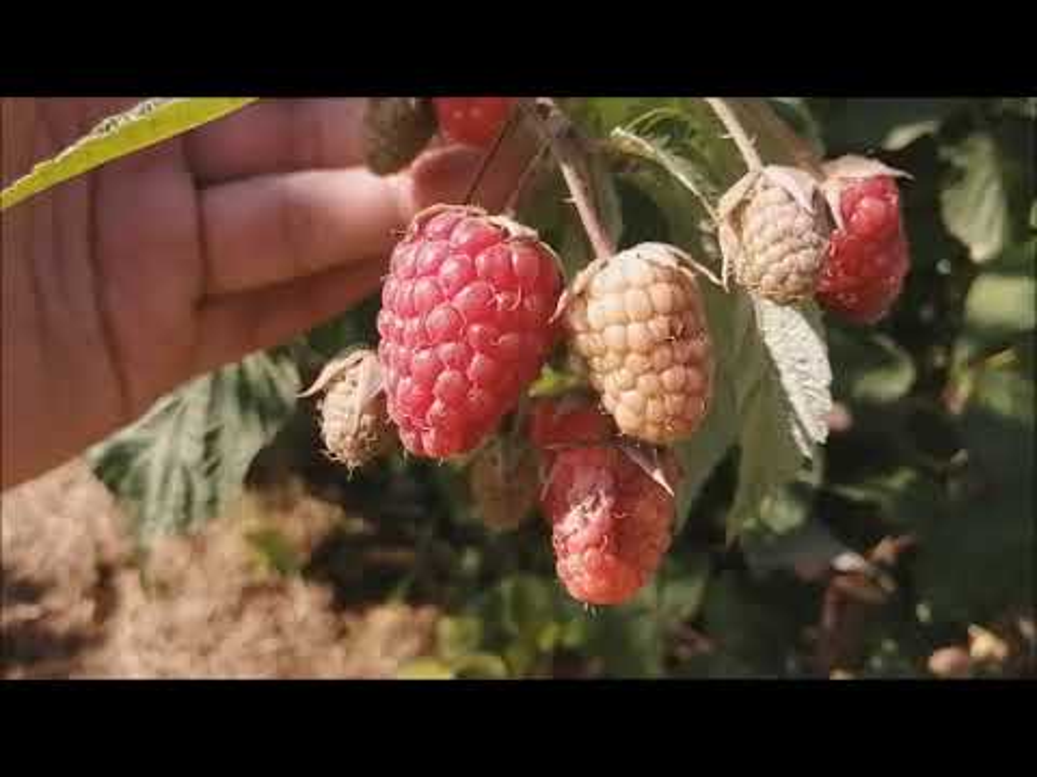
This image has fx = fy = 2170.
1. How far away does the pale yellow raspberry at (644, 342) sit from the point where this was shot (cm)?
approximately 27.6 cm
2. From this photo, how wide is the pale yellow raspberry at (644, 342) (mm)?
approximately 17 mm
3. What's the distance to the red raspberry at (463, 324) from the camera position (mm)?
approximately 281 mm
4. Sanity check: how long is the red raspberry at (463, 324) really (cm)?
approximately 3.2 cm
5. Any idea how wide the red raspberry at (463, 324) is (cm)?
approximately 2.2 cm
